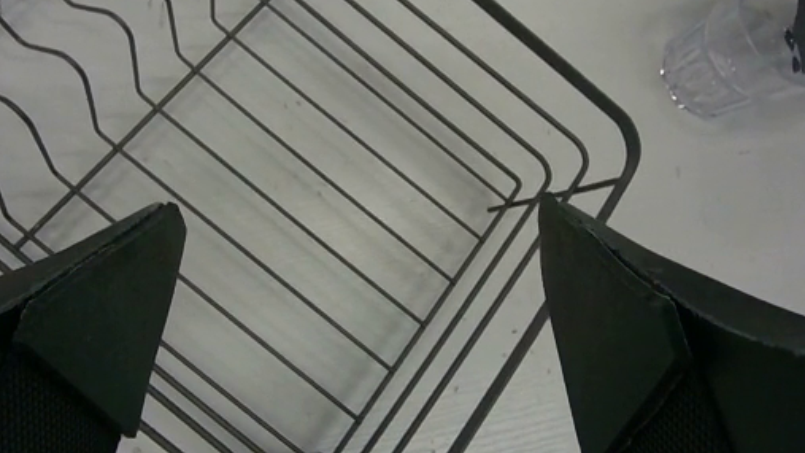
Operator: From the wrist camera's view, if the gripper slides right, is it moving toward or away from the cup? Return JSON.
Robot: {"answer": "toward"}
Operator: To centre the rack at (x=189, y=45) by extending the frame, which side should I extend, right or left? Return JSON.
Robot: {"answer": "left"}
